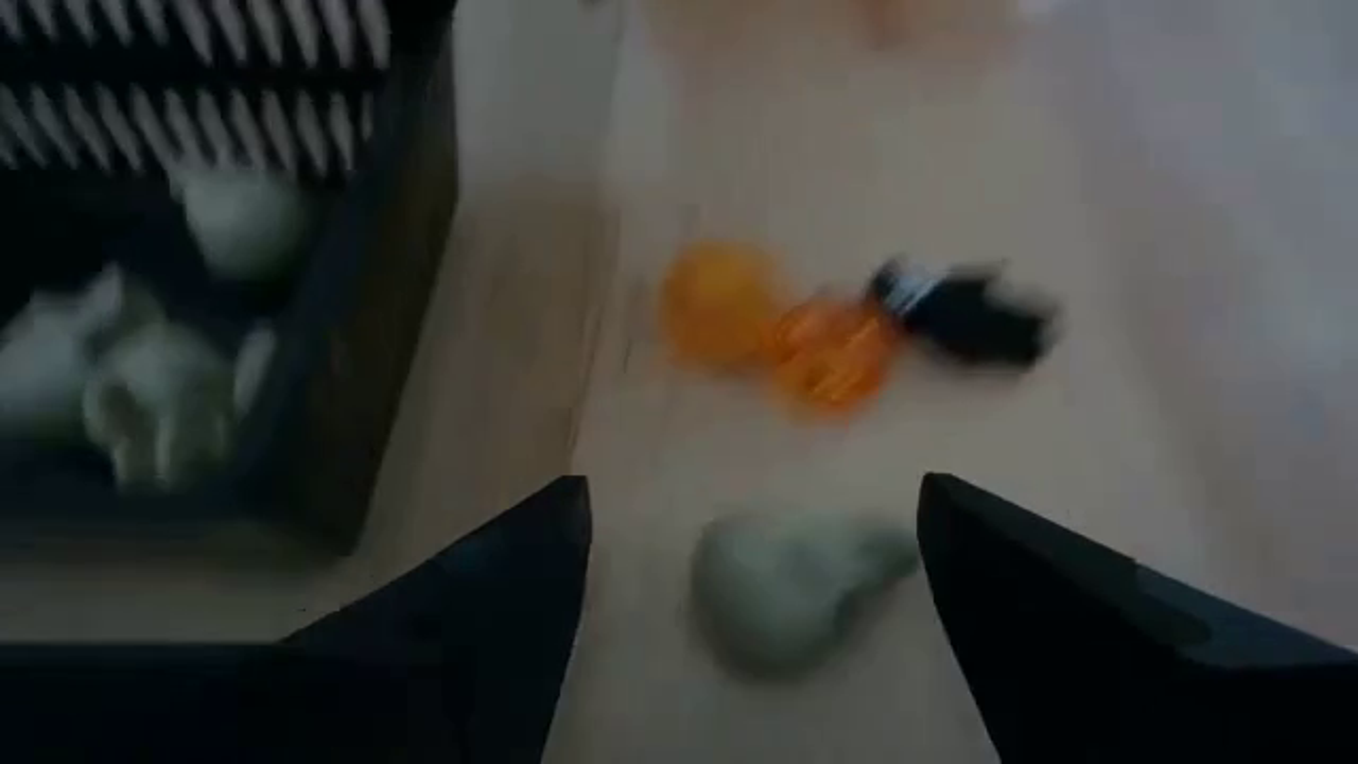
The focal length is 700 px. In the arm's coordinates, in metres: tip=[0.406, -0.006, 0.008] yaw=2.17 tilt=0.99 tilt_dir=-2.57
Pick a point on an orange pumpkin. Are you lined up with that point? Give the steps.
Orange pumpkin: at (832, 349)
Going straight down, the gripper lands at: (749, 518)
Gap right in the picture: about 0.016 m
Gap up in the picture: about 0.031 m
Picture right, in the arm's axes = (cos(yaw), sin(yaw)) = (cos(2.17), sin(2.17)) = (-0.564, 0.826)
Picture up, in the arm's axes = (-sin(yaw), cos(yaw)) = (-0.826, -0.564)
Move = gap right * picture right + gap up * picture up = 0.016 * (-0.564, 0.826) + 0.031 * (-0.826, -0.564) = (-0.035, -0.004) m
Target = tip + move = (0.406, -0.006) + (-0.035, -0.004) = (0.371, -0.010) m
Length of the move = sqrt((-0.035)^2 + (-0.004)^2) = 0.035 m
Lined up (within 0.02 m)? 0.035 >= 0.02, so no
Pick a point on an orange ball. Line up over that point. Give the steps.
Orange ball: at (718, 293)
Going straight down, the gripper lands at: (749, 518)
Gap right in the picture: about -0.004 m
Gap up in the picture: about 0.040 m
Picture right, in the arm's axes = (cos(yaw), sin(yaw)) = (cos(2.17), sin(2.17)) = (-0.564, 0.826)
Picture up, in the arm's axes = (-sin(yaw), cos(yaw)) = (-0.826, -0.564)
Move = gap right * picture right + gap up * picture up = -0.004 * (-0.564, 0.826) + 0.040 * (-0.826, -0.564) = (-0.031, -0.026) m
Target = tip + move = (0.406, -0.006) + (-0.031, -0.026) = (0.375, -0.032) m
Length of the move = sqrt((-0.031)^2 + (-0.026)^2) = 0.040 m
Lined up before the move (within 0.02 m)? 0.040 >= 0.02, so no
